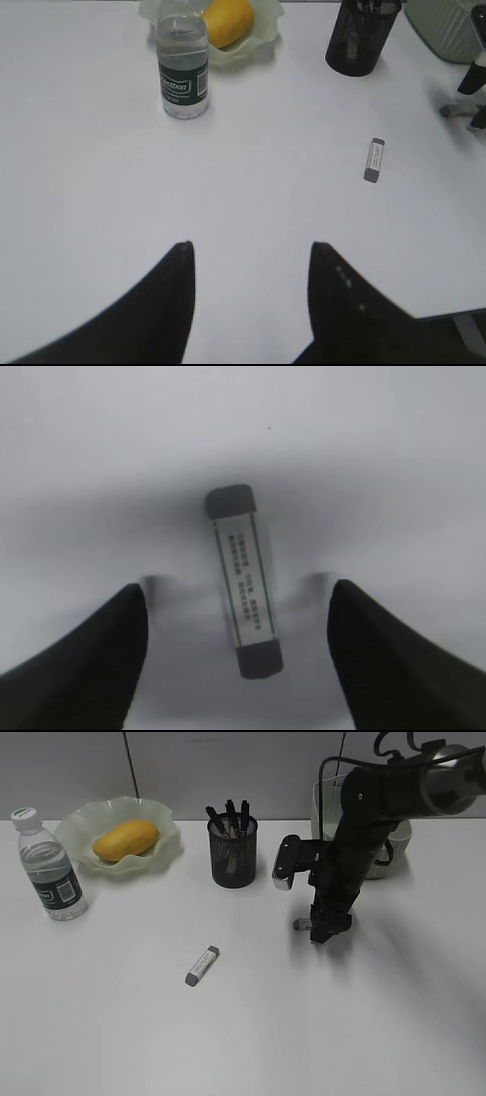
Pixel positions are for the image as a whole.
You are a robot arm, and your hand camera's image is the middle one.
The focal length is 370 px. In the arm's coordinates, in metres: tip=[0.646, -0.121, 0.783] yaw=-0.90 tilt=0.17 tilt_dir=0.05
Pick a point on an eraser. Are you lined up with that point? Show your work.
Eraser: at (244, 600)
Spot straight below the gripper: (241, 612)
Offset right in the image ≈ 0.001 m
Offset up in the image ≈ 0.006 m
Image right, in the arm's axes = (cos(yaw), sin(yaw)) = (cos(-0.90), sin(-0.90)) = (0.622, -0.783)
Image up, in the arm's axes = (-sin(yaw), cos(yaw)) = (0.783, 0.622)
Move = offset right * image right + offset up * image up = 0.001 * (0.622, -0.783) + 0.006 * (0.783, 0.622) = (0.005, 0.003) m
Goal = tip + move = (0.646, -0.121) + (0.005, 0.003) = (0.651, -0.118) m
Distance to move = sqrt(0.005^2 + 0.003^2) = 0.006 m
Lined up (within 0.02 m)? 0.006 < 0.02, so yes
